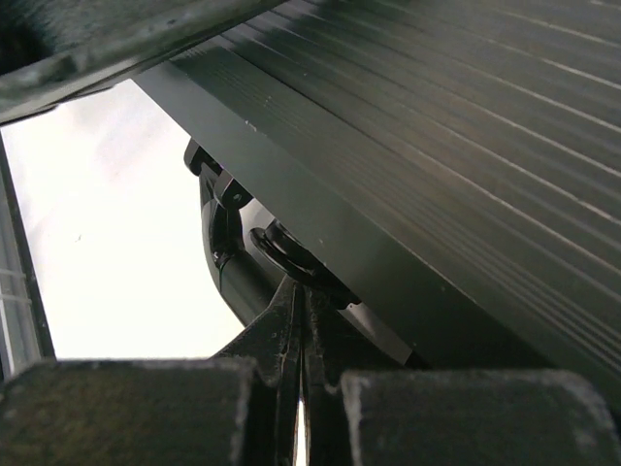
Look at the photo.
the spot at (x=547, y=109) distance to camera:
6.5 cm
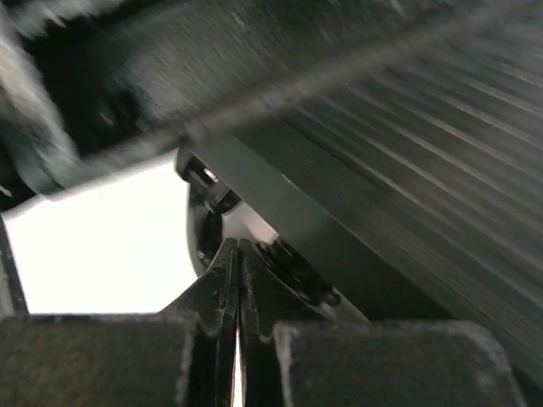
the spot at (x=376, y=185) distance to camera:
7.6 cm
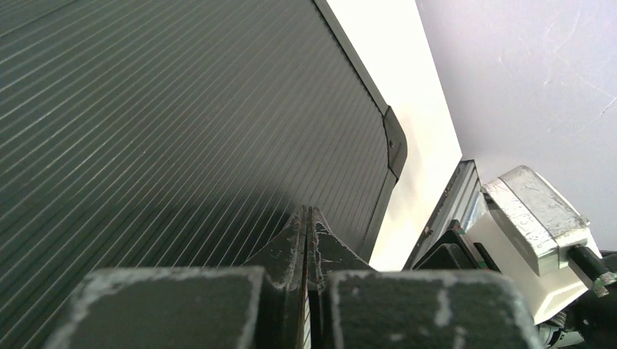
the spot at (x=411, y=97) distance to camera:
50.7 cm
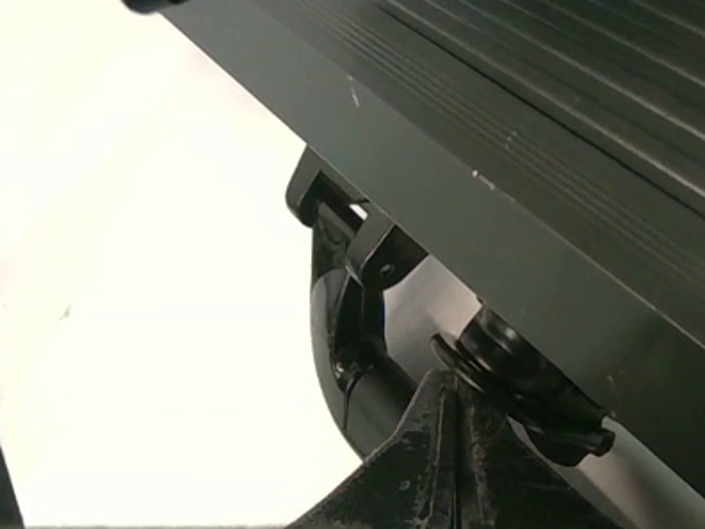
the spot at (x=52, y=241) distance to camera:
31.9 cm
